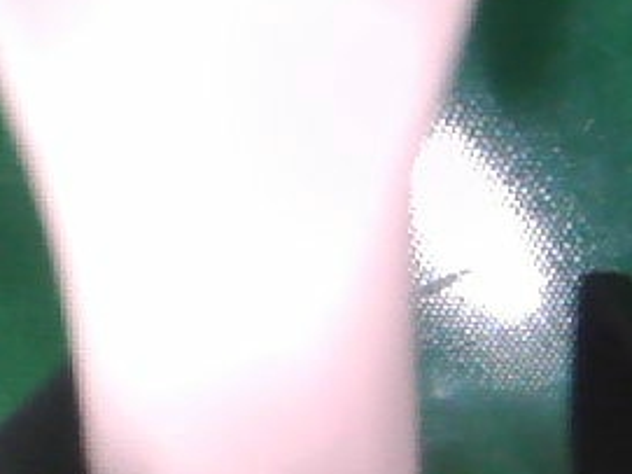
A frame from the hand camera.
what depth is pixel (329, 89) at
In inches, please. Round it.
approximately 4 inches
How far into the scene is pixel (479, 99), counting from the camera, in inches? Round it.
approximately 6 inches
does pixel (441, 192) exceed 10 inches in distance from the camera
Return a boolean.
false
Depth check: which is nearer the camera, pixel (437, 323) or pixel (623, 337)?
pixel (623, 337)
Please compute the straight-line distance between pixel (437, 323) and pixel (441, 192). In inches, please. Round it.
approximately 1 inch
